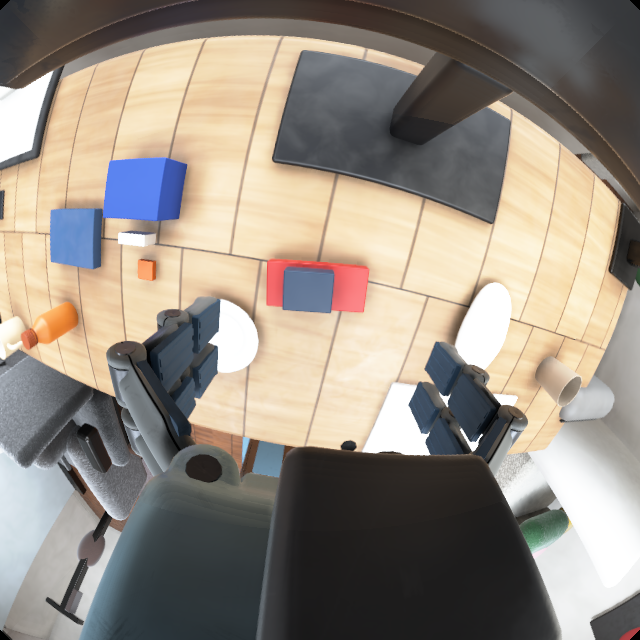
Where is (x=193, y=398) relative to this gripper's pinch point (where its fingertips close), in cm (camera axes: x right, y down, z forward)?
(-6.3, 1.6, -3.3)

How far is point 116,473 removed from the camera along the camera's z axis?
0.975 meters

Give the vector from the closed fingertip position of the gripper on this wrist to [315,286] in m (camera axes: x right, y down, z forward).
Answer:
(-0.007, -0.061, 0.165)

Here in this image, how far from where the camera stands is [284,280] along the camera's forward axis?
1.018 feet

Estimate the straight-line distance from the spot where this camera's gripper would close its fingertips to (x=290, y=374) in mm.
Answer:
278

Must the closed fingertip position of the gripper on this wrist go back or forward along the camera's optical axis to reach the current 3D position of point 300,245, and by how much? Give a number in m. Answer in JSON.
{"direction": "forward", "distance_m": 0.193}

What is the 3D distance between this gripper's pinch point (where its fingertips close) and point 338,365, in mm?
266

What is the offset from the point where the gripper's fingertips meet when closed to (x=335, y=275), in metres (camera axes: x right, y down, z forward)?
(0.017, -0.078, 0.186)

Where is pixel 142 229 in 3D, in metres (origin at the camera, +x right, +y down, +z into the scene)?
(-0.267, -0.136, 0.327)

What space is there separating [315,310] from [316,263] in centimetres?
6.1

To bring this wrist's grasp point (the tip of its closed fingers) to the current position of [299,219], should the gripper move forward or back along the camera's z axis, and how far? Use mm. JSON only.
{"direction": "forward", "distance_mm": 181}

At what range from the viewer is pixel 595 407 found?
1.420ft

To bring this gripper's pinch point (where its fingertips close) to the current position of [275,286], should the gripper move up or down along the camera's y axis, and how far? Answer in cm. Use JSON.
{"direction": "up", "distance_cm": 6.5}

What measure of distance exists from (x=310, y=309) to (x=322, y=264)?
5.9cm

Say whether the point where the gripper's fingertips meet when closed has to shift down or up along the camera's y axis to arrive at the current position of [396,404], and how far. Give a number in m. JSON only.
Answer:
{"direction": "down", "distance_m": 0.121}

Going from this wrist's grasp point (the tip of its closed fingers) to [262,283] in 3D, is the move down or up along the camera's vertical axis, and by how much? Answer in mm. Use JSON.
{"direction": "up", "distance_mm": 72}

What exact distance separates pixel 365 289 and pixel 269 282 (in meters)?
0.124

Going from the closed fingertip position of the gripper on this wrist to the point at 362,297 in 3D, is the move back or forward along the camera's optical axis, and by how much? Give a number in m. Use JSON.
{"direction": "forward", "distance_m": 0.196}

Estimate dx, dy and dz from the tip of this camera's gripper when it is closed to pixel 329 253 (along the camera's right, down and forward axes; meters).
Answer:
(0.010, -0.109, 0.197)

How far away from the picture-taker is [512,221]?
0.319 metres
